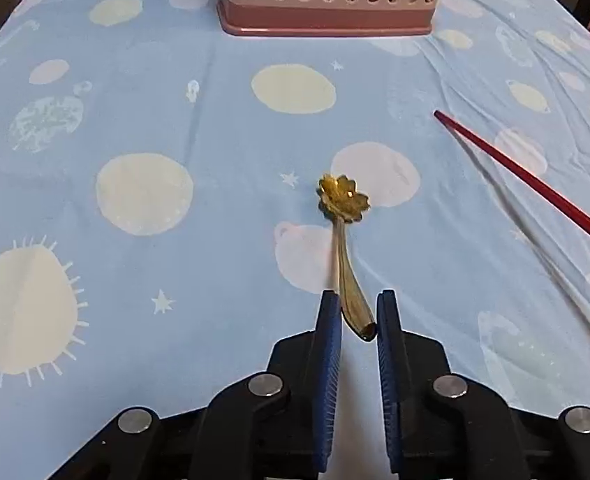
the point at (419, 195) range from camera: 22.1 centimeters
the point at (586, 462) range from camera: 5.0 centimeters
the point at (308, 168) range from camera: 22.4 centimeters
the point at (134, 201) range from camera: 19.9 centimeters
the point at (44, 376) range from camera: 14.7 centimeters
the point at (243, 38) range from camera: 28.9 centimeters
